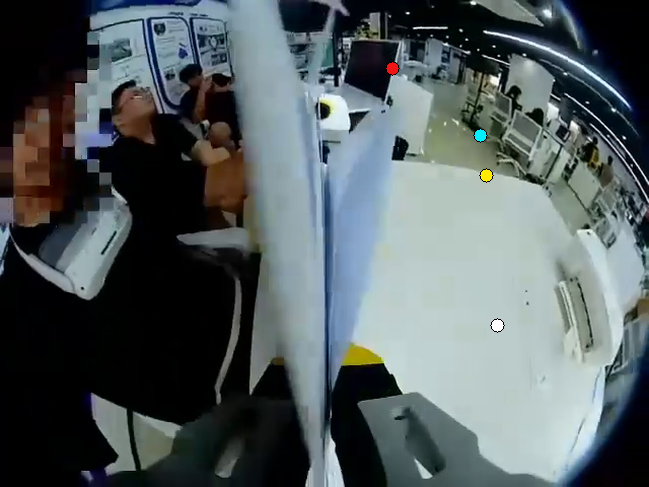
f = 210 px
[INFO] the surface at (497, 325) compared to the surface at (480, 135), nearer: surface at (497, 325)
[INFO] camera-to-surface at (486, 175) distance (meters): 0.62
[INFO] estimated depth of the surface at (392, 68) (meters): 0.45
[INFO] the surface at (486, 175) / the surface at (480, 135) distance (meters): 3.53
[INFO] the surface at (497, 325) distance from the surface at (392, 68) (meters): 0.72
